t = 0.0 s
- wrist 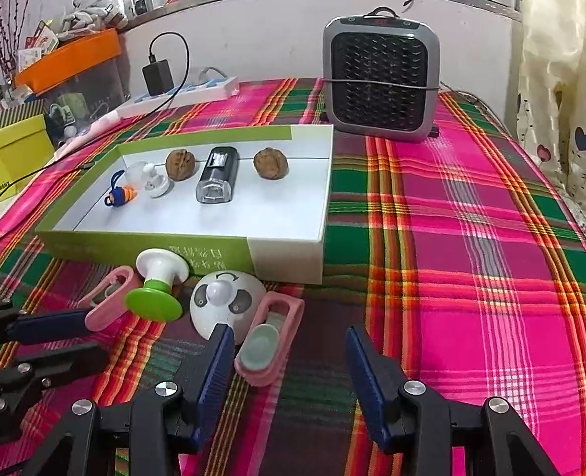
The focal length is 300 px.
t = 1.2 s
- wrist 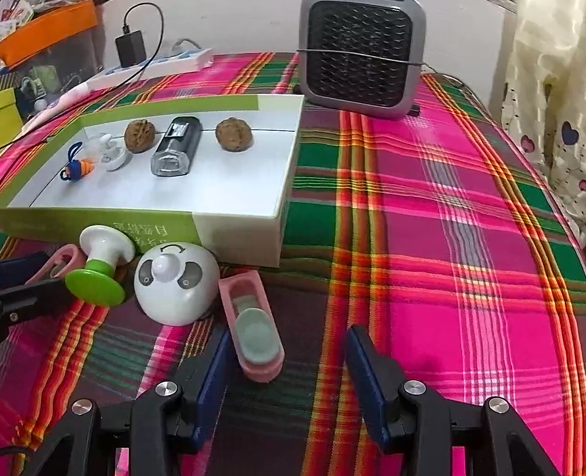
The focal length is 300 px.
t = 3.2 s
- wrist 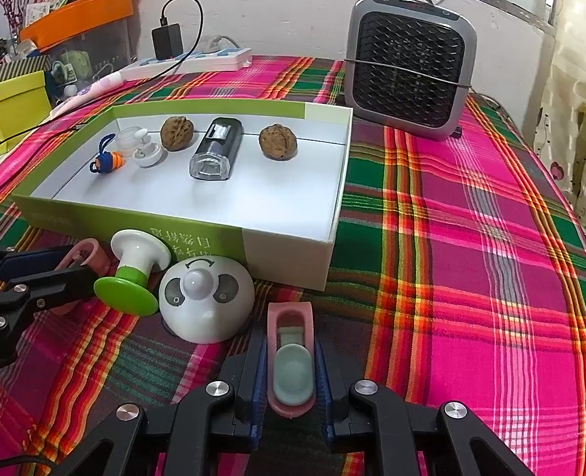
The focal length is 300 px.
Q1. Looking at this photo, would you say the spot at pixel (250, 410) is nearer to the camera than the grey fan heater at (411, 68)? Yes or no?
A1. yes

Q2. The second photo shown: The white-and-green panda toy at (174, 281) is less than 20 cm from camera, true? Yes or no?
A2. yes

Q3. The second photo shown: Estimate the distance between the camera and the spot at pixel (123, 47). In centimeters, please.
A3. roughly 38 cm

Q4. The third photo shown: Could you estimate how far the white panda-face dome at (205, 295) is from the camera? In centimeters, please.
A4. roughly 12 cm

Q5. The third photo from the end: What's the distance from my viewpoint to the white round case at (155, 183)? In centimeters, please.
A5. roughly 24 cm

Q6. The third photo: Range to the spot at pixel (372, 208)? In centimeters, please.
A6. roughly 18 cm

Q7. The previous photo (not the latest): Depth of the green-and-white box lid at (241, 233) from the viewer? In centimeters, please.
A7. roughly 13 cm

